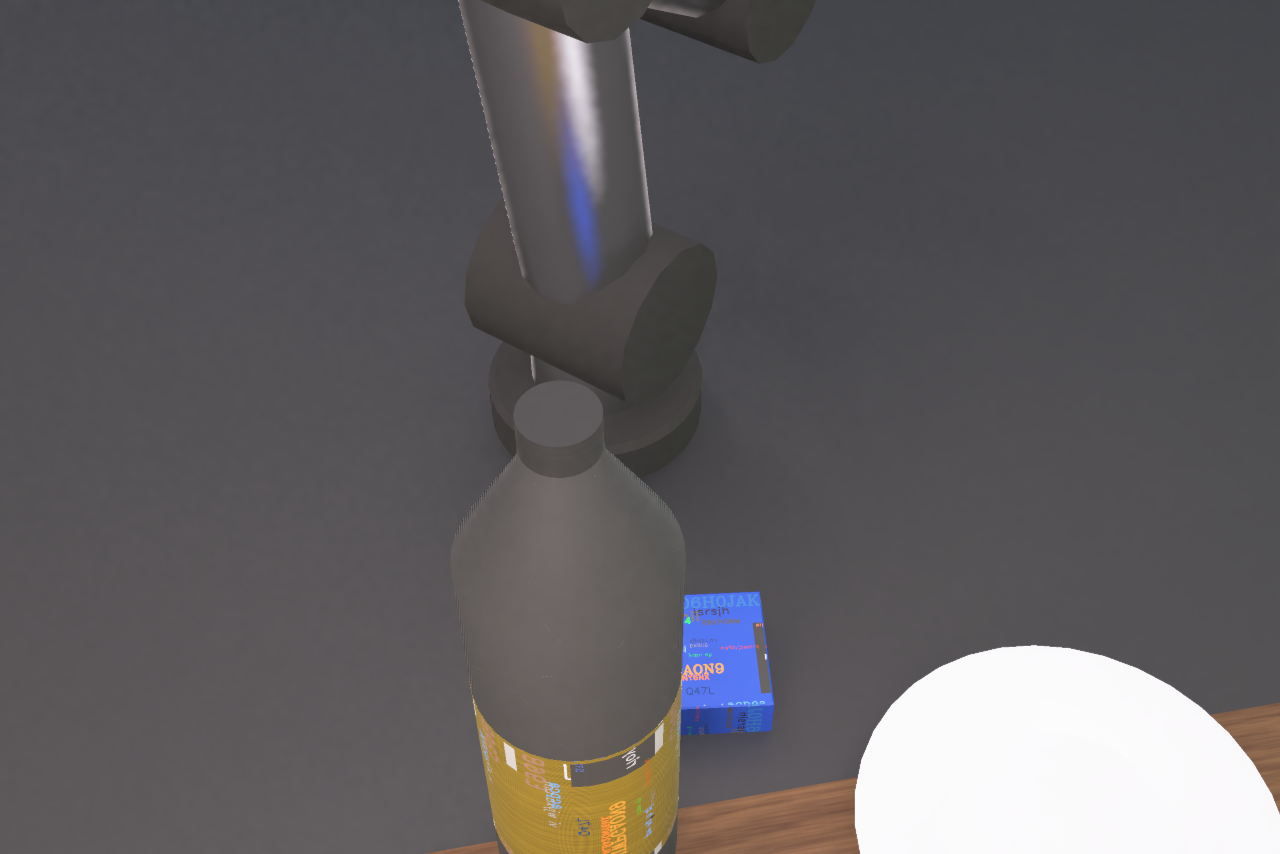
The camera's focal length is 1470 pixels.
closer: the spot at <881, 765> or the bottle at <573, 638> = the bottle at <573, 638>
depth at the spot at <619, 495> = 51.5 cm
the spot at <544, 103> observed depth = 67.3 cm
estimated 3D distance, the bottle at <573, 638> to the spot at <911, 690> = 29.8 cm
